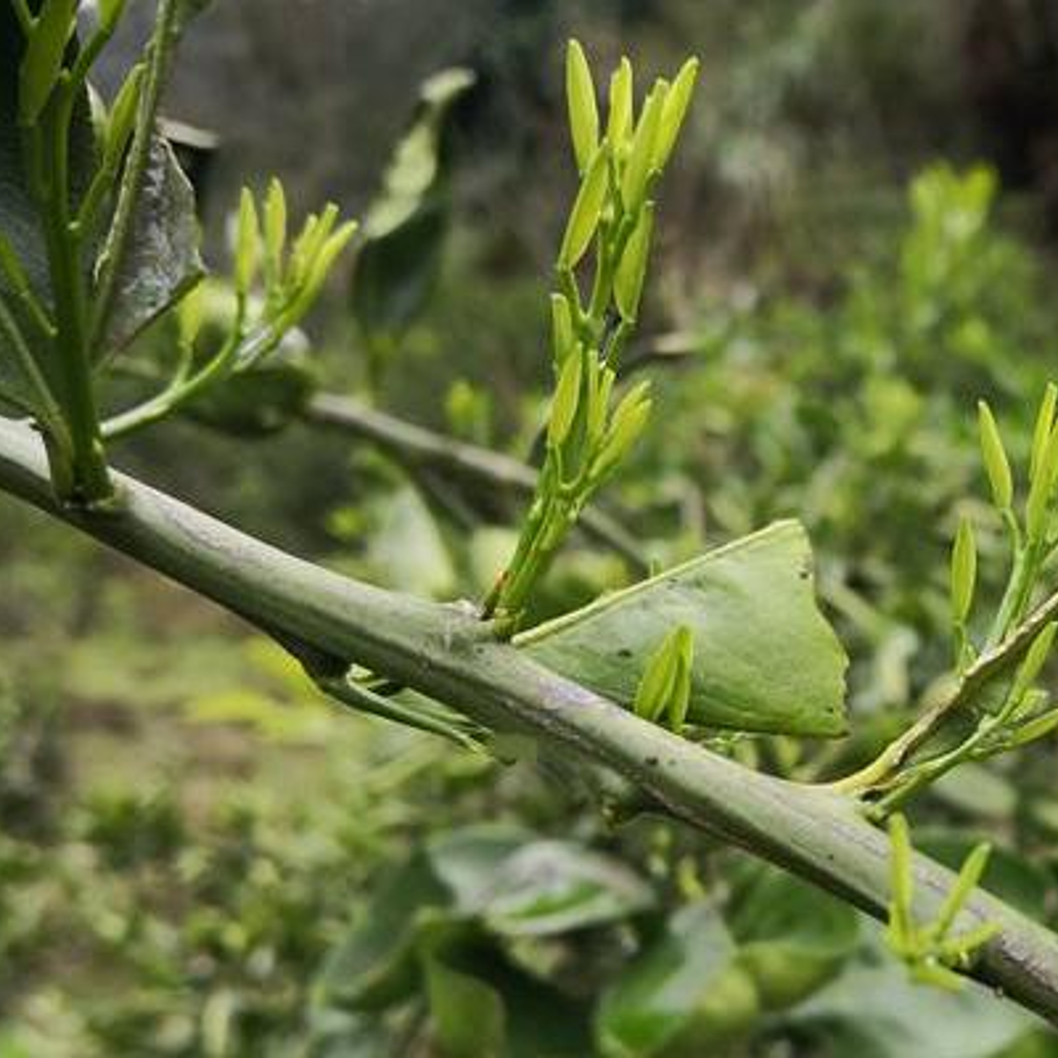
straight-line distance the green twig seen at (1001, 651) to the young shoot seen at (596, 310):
1.8 inches
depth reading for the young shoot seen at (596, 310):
8.0 inches
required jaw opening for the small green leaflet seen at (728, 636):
0.7 inches
